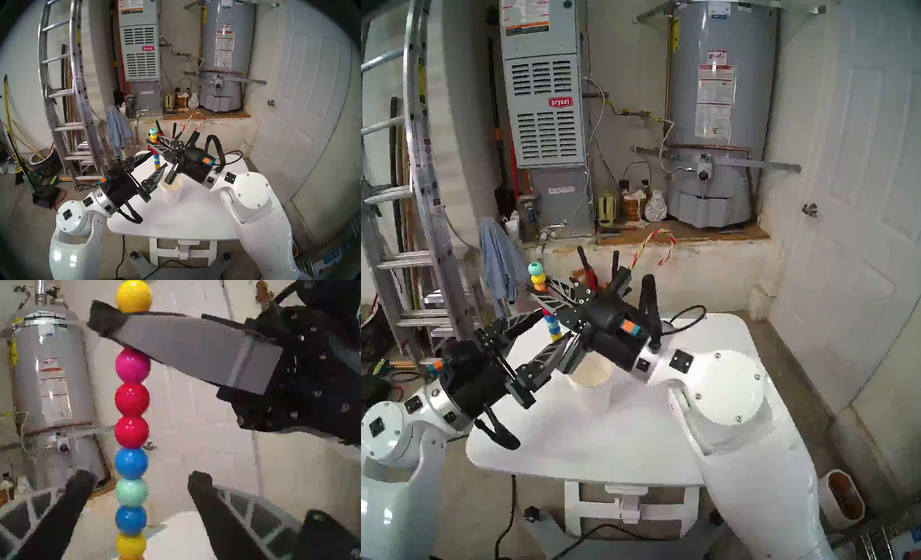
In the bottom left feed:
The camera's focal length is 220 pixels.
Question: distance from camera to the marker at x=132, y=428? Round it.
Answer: 4 inches

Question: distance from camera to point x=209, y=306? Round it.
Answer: 51 inches

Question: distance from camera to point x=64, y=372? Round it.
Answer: 57 inches

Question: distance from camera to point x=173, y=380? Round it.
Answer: 58 inches

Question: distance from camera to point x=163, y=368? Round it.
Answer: 59 inches

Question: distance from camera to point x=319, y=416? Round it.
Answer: 4 inches

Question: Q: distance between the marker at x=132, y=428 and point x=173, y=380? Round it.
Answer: 55 inches

